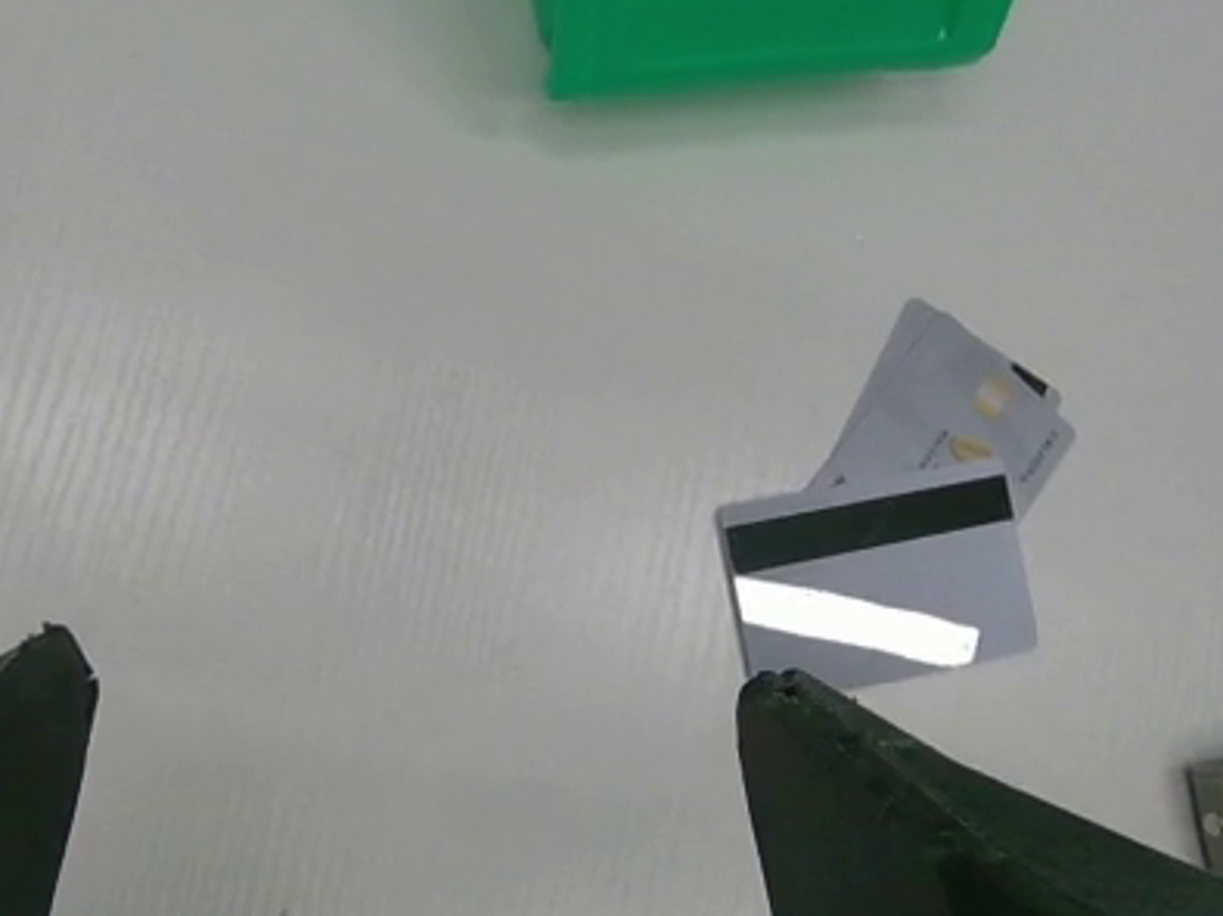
Turning the picture 90 degrees clockwise into portrait, which half would hold the card at 880,582, the top or bottom?
bottom
Which side of centre would the card at 880,582 appear on in a copy of this photo wrongly mirrored left-to-right twice, left or right?
right
